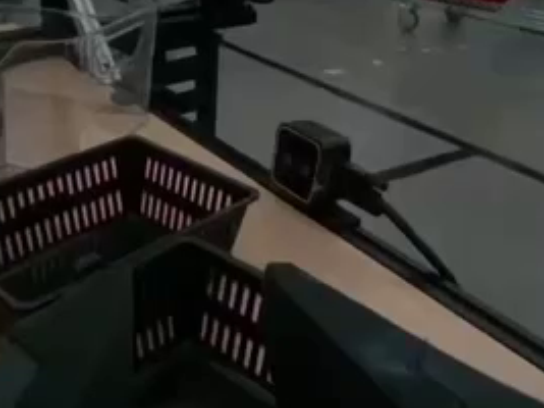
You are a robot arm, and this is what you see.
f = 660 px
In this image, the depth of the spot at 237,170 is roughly 20.1 in.
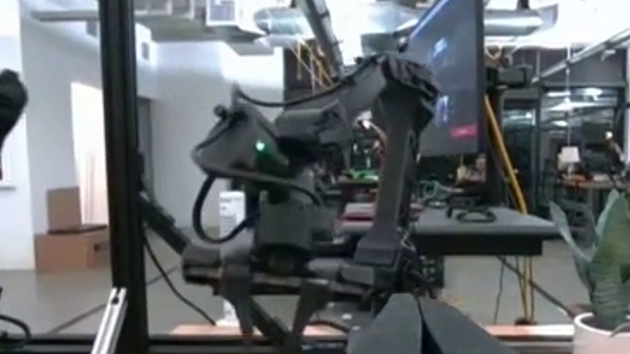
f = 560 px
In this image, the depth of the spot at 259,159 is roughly 21.9 in.
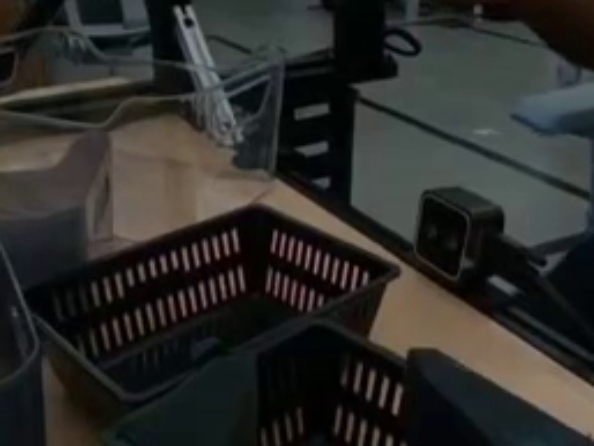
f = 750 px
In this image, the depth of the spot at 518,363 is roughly 15.3 in.
